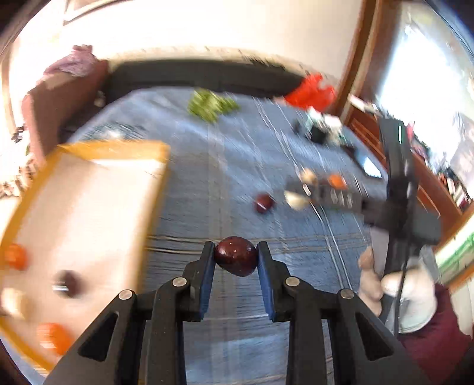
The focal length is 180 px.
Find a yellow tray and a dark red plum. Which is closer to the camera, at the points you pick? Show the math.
Yellow tray: at (154, 189), depth ~ 18.7 cm
Dark red plum: at (237, 260), depth ~ 10.9 cm
Comparison: 10.9 < 18.7
Closer: dark red plum
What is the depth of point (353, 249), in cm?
22.3
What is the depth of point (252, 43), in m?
1.168
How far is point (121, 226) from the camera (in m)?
0.185
